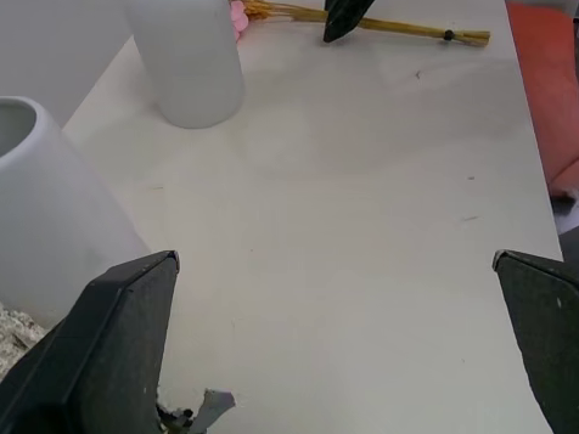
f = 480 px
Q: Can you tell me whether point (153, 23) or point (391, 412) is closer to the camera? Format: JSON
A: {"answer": "point (391, 412)"}
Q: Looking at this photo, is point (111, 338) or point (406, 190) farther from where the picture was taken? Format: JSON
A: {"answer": "point (406, 190)"}
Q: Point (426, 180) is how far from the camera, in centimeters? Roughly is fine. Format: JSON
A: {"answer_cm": 33}
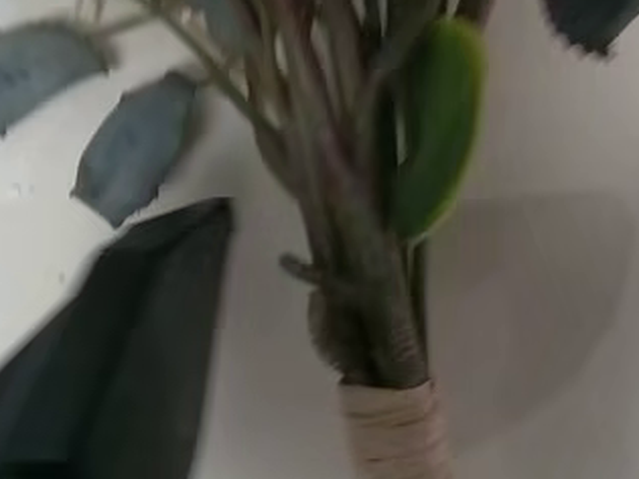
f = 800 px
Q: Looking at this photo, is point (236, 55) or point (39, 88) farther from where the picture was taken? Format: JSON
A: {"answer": "point (39, 88)"}
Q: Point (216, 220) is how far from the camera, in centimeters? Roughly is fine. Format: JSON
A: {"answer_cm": 11}
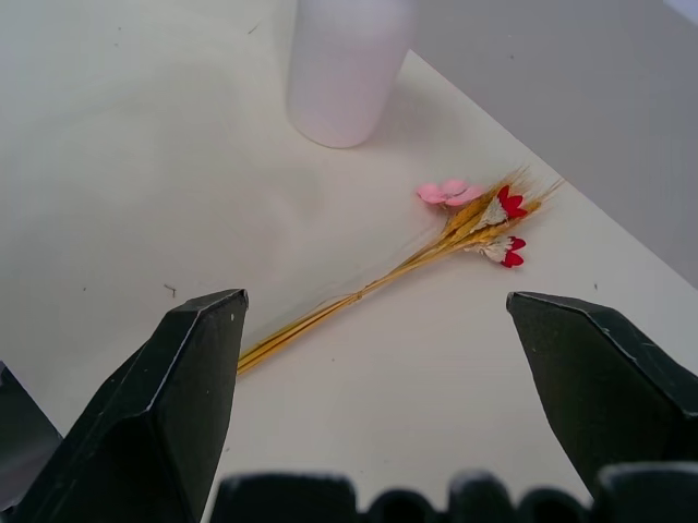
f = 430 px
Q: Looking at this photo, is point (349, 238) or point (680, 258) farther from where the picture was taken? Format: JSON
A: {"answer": "point (680, 258)"}
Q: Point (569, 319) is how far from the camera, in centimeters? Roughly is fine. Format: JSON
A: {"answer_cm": 8}
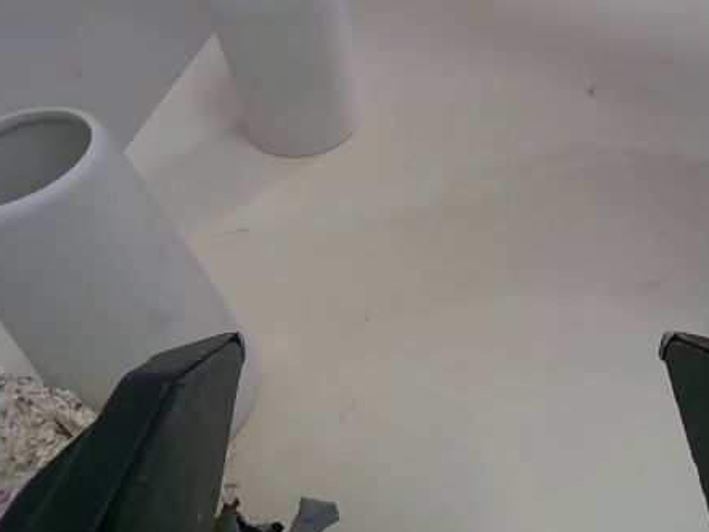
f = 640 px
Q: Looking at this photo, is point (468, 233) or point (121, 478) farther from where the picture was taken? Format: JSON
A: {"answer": "point (468, 233)"}
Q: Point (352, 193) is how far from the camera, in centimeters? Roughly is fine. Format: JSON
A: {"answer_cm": 38}
